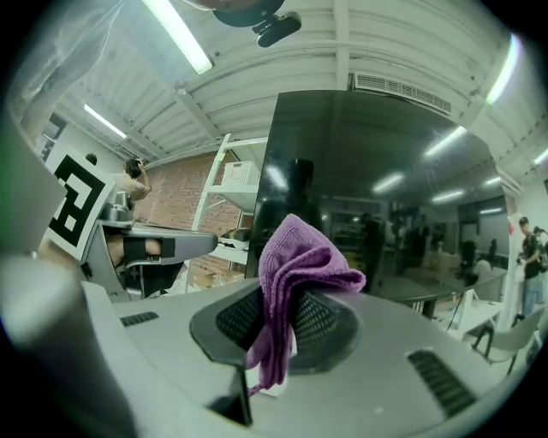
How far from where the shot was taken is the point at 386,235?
9.70 inches

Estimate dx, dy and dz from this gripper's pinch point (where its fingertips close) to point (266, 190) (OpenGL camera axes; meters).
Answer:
(-0.021, 0.119, -0.227)

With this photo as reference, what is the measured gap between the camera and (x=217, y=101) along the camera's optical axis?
1417 mm

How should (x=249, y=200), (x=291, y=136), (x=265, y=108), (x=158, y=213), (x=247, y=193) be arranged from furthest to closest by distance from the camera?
(x=158, y=213), (x=265, y=108), (x=249, y=200), (x=247, y=193), (x=291, y=136)

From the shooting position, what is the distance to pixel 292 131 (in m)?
0.353

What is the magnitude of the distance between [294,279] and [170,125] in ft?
10.667

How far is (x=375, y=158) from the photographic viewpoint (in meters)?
0.280

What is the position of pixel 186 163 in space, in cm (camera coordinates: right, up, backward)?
(-182.3, 103.0, -216.9)

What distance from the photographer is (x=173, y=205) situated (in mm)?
1928

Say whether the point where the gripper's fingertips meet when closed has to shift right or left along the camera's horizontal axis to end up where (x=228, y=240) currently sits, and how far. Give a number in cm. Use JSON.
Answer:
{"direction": "left", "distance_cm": 40.0}

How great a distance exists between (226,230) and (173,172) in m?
2.054

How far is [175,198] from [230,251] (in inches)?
81.94

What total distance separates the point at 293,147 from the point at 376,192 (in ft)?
0.815

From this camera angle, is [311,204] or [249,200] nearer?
[311,204]

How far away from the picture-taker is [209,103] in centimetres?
144.6

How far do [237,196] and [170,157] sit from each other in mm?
2798

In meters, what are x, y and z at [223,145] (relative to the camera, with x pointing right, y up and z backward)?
(-0.469, 0.599, -0.987)

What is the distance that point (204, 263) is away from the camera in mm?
1439

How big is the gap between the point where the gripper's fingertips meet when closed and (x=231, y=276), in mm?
913

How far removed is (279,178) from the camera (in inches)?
13.05

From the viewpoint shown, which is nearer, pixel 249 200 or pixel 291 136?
pixel 291 136

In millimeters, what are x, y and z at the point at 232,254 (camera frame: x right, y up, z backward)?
(-253, -221, -688)

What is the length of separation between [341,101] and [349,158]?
0.257 meters

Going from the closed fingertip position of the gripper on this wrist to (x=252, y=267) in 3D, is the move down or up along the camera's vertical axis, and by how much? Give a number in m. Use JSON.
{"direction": "down", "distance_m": 0.077}

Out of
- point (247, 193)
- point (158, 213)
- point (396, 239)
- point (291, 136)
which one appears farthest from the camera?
point (158, 213)

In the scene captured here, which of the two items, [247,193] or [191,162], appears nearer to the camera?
[247,193]

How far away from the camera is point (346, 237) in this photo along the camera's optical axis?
0.271m
